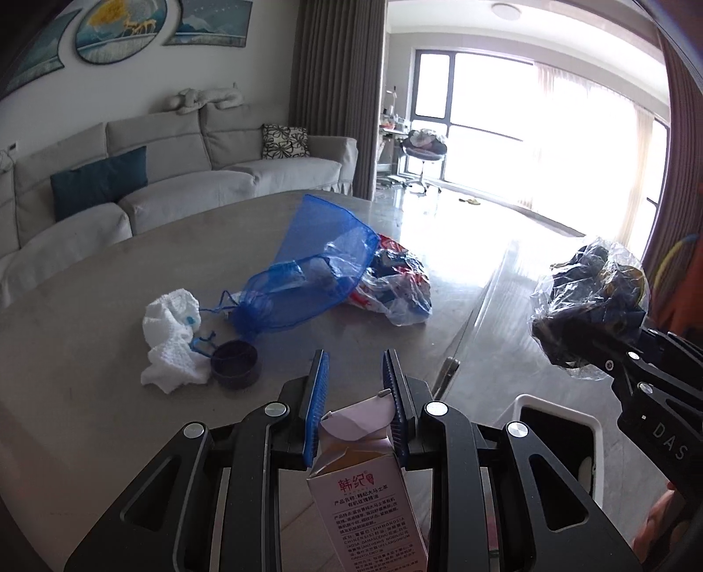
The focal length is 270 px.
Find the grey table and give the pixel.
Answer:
(109, 286)

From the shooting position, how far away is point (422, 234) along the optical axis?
564 mm

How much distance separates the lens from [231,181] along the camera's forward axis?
4.079 feet

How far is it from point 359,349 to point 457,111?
4046mm

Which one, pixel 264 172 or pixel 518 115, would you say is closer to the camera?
pixel 264 172

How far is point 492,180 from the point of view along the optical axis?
3.13m

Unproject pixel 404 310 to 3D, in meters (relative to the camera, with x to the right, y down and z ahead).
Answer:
(0.055, 0.017, 0.288)

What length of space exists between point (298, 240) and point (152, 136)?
1.82 meters

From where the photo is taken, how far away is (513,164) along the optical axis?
9.323 ft

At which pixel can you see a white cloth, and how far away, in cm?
[171, 335], 20.1 cm

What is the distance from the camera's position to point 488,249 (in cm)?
53.6

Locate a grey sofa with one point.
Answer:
[175, 176]

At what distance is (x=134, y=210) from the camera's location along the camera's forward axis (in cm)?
86.5

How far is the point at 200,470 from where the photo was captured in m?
0.05

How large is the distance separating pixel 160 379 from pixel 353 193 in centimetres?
227.7

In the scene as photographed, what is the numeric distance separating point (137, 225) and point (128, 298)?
923 millimetres

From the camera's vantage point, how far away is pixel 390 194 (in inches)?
107.98

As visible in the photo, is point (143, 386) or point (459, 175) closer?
point (143, 386)

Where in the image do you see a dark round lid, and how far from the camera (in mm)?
(234, 364), 217 mm

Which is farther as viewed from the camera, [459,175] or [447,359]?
[459,175]

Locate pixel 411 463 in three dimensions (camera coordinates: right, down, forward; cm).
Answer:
(1.6, 4.7, 6.4)

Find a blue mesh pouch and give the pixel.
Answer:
(307,269)

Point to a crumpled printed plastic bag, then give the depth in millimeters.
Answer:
[396, 282], 290 millimeters
